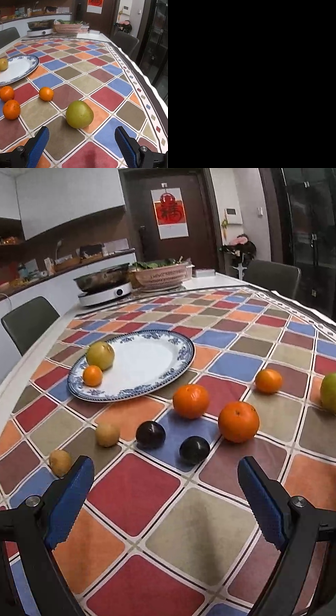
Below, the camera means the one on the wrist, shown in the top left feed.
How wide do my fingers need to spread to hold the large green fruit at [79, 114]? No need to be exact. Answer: around 5 centimetres
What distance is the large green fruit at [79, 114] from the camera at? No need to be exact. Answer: around 16 centimetres
